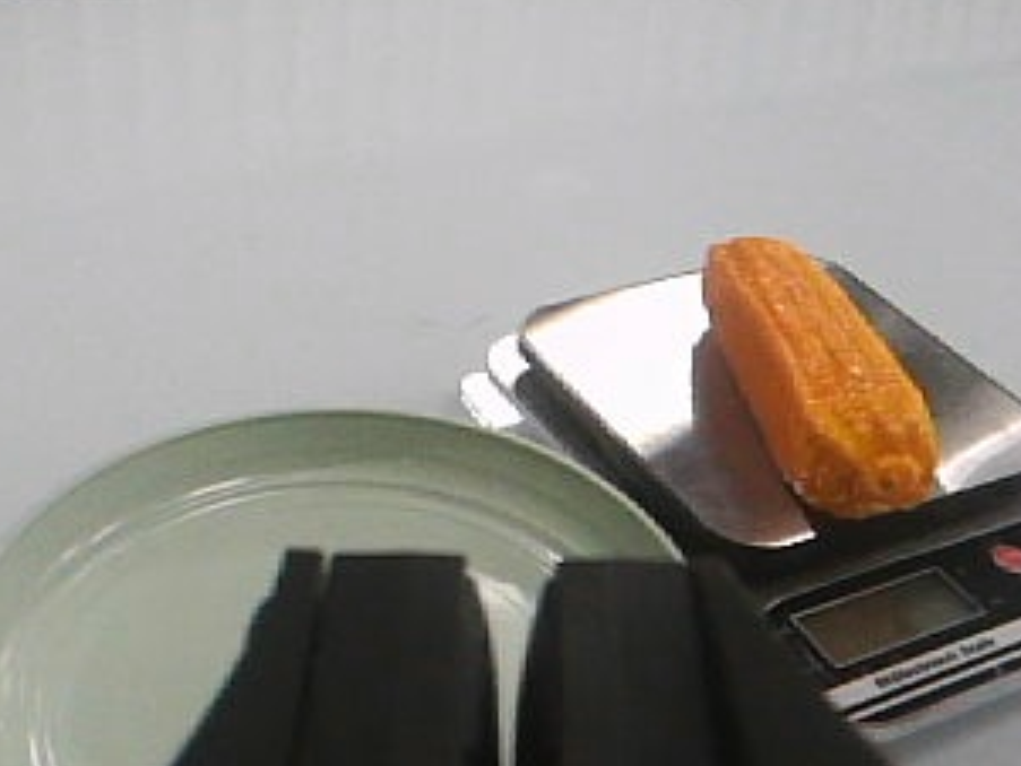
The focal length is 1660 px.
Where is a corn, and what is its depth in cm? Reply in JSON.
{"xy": [836, 401], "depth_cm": 47.0}
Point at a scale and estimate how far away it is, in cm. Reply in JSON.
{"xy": [971, 594], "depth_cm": 48.1}
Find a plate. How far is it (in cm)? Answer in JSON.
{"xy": [106, 621], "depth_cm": 46.1}
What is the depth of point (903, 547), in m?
0.496
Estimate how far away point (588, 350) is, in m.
0.550
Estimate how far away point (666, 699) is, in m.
0.098
